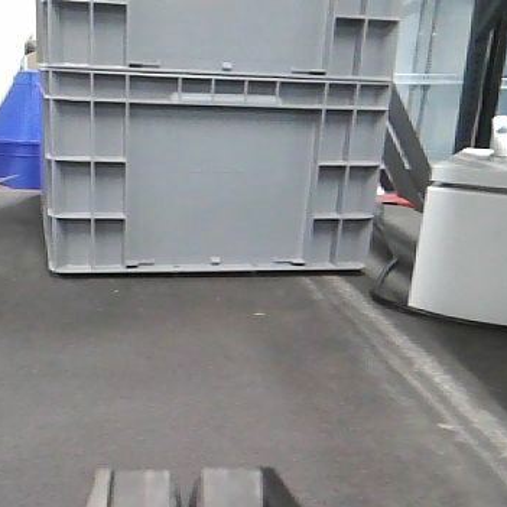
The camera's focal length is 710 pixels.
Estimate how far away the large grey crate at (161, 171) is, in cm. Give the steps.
Real span ≈ 38.3 cm
Opposite edges: (45, 171), (377, 171)
Span in the image = 377 − 45 = 332 px
Distance from the camera = focal length × real span ÷ span in the image = 710 × 38.3 ÷ 332 = 81.9 cm
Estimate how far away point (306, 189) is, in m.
0.844
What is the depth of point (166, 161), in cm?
80.9
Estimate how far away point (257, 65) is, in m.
0.788
